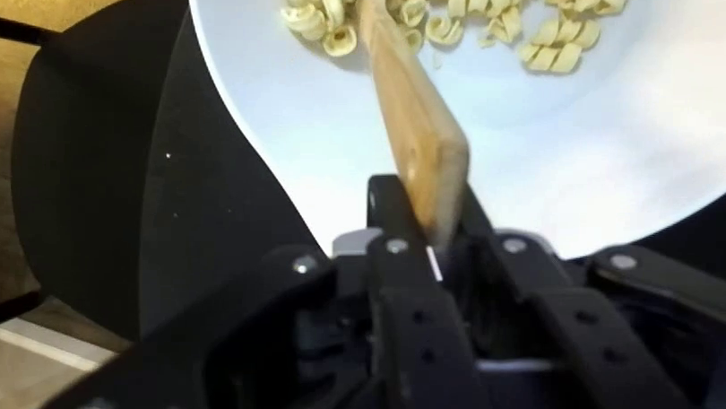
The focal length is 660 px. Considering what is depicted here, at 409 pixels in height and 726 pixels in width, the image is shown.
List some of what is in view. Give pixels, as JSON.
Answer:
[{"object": "spoon handle", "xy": [409, 100]}]

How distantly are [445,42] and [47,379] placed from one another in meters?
1.094

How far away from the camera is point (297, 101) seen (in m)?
0.338

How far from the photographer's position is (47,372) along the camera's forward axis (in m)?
1.203

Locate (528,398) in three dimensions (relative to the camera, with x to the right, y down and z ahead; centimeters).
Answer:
(2.2, 2.7, 9.5)

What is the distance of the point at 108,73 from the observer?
77.6cm

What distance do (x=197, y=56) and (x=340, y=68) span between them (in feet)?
0.432

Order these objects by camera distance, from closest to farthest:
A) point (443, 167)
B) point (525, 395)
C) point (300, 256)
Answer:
point (525, 395), point (300, 256), point (443, 167)

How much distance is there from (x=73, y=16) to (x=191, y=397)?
1388mm

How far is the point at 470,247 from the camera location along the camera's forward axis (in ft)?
0.468

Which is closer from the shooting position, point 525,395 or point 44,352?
point 525,395

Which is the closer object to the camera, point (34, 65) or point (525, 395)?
point (525, 395)

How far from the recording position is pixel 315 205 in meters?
0.308

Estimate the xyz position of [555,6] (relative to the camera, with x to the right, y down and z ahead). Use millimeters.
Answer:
(108, -112, 378)

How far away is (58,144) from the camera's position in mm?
796

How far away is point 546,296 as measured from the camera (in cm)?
11.0

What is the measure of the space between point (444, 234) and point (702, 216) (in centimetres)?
31.0

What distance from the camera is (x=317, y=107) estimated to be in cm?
34.8
